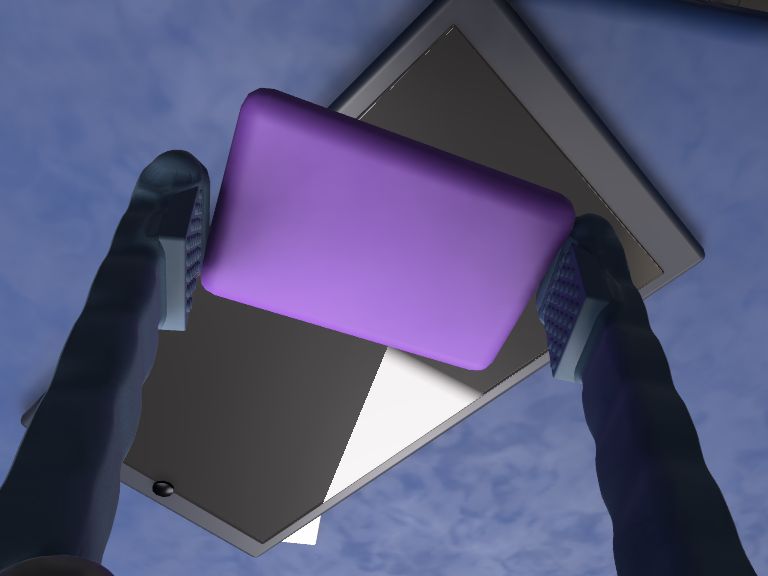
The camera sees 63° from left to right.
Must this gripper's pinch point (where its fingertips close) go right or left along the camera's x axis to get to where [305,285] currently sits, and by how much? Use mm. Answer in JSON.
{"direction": "left", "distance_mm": 21}

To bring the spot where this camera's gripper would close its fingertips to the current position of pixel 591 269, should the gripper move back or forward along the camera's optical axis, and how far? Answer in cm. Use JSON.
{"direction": "back", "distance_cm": 2.3}

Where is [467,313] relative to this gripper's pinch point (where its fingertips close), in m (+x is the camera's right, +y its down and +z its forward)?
(0.024, 0.021, 0.000)

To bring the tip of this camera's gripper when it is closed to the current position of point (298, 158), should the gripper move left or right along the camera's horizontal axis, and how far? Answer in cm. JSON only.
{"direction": "left", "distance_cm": 2.0}

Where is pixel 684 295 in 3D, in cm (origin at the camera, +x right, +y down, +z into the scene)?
(19.2, 0.5, 40.3)

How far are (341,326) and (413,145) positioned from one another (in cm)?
5.5

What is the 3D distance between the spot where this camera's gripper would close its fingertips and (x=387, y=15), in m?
0.18

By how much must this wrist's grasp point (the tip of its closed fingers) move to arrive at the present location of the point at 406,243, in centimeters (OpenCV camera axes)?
(0.6, 0.2, -1.2)

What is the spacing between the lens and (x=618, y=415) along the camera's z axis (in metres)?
0.12

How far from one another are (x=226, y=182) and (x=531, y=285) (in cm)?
8.5

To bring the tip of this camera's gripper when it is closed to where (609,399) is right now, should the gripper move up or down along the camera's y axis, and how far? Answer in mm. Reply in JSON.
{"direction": "down", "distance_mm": 37}

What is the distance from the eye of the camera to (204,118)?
0.34 metres

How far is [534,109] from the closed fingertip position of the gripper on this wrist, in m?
0.19

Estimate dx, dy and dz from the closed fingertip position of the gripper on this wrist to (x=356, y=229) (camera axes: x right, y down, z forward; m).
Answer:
(-0.007, -0.001, -0.014)

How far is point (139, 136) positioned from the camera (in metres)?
0.35

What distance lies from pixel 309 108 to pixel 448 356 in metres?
0.08

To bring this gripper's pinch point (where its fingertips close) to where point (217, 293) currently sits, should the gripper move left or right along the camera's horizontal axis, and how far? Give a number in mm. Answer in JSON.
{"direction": "left", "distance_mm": 45}

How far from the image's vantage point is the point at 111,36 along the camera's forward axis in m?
0.32

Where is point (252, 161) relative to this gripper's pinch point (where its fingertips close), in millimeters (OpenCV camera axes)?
(-31, -16, -24)

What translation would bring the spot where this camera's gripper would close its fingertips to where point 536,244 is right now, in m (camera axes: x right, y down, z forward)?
(0.040, 0.003, -0.012)
